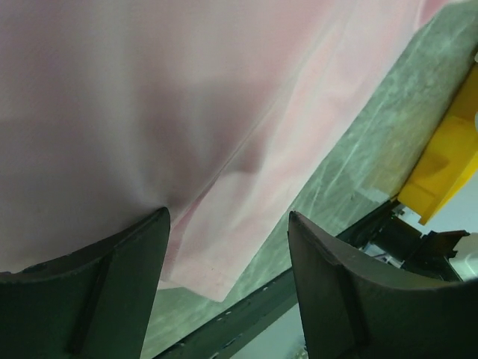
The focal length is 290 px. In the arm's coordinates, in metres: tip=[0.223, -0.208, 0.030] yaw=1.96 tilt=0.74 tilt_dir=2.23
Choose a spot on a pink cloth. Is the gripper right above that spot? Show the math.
Pink cloth: pixel (202, 108)
Where the gripper would land: (200, 193)
Gap right in the image ≈ 0.005 m
Gap up in the image ≈ 0.050 m
Image right, in the arm's axes = (cos(yaw), sin(yaw)) = (cos(1.96), sin(1.96)) = (-0.379, 0.925)
Image up, in the arm's axes = (-sin(yaw), cos(yaw)) = (-0.925, -0.379)
Move = gap right * image right + gap up * image up = 0.005 * (-0.379, 0.925) + 0.050 * (-0.925, -0.379) = (-0.048, -0.014) m
Goal = tip + move = (0.223, -0.208) + (-0.048, -0.014) = (0.175, -0.222) m
Distance to move = sqrt((-0.048)^2 + (-0.014)^2) = 0.050 m
Lined up (within 0.02 m)? 0.050 >= 0.02, so no
